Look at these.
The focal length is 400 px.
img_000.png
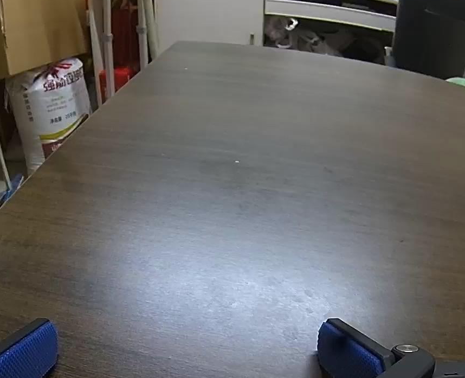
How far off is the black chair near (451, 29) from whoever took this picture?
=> 1167 millimeters
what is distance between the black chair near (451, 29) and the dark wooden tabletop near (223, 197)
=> 1325 millimeters
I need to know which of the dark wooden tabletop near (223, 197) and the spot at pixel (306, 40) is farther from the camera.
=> The spot at pixel (306, 40)
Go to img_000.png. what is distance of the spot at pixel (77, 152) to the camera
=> 275 millimeters
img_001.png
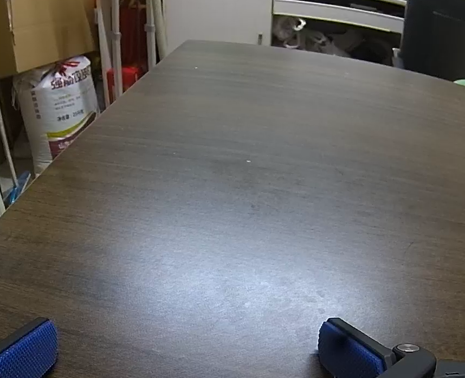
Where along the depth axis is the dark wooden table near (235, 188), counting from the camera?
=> 245 millimeters
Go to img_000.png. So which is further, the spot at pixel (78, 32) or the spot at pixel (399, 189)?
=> The spot at pixel (78, 32)
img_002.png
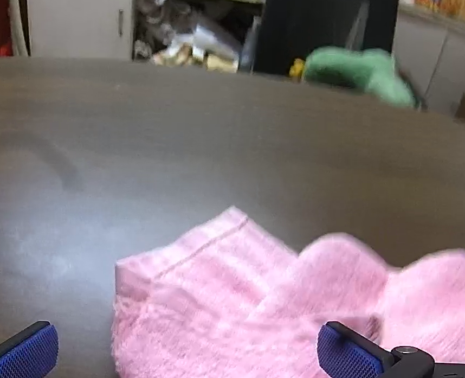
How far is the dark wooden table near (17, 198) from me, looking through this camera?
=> 299 millimeters
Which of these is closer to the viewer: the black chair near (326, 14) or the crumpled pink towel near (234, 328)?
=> The crumpled pink towel
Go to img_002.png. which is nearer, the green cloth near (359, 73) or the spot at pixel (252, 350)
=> The spot at pixel (252, 350)
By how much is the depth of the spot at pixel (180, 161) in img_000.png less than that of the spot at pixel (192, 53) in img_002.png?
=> 1218 millimeters
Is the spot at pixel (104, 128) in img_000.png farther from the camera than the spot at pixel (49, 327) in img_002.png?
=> Yes
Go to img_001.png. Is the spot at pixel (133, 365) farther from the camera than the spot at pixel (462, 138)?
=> No
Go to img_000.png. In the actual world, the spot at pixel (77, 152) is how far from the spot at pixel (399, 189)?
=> 225 millimeters
